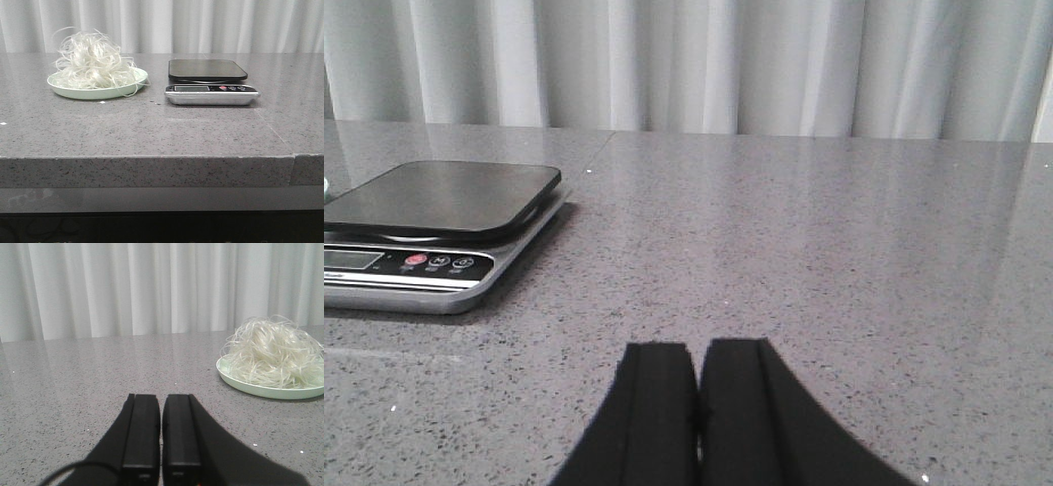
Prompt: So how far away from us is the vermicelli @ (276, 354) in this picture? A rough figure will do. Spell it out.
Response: Thirty-six centimetres

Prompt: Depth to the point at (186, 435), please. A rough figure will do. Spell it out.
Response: Nine centimetres

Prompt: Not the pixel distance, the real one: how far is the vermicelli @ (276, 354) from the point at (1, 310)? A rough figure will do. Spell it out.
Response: Seventy-eight centimetres

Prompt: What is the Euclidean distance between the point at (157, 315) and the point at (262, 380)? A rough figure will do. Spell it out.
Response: Forty-nine centimetres

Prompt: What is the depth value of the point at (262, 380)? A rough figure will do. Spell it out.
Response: Thirty-six centimetres

